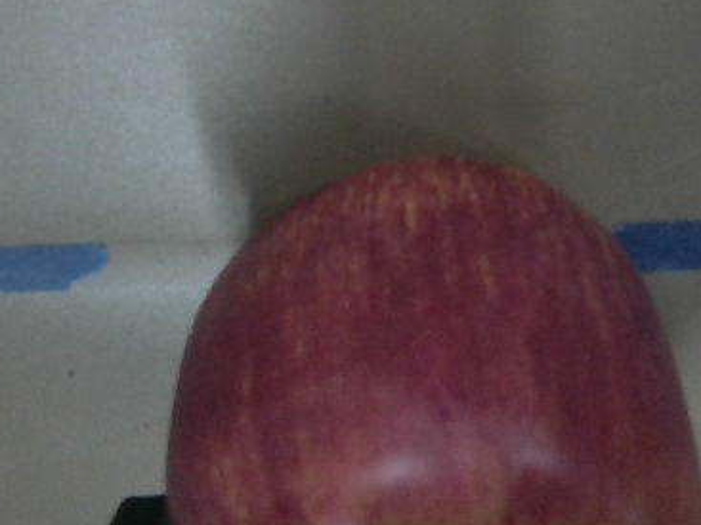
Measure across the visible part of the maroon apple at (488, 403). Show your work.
Real size ≈ 6.4 cm
Endpoints: (174, 403), (682, 403)
Apparent size = 682 − 174 = 508 px
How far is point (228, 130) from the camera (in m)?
0.148
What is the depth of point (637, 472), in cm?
9.7
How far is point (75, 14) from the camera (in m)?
0.141
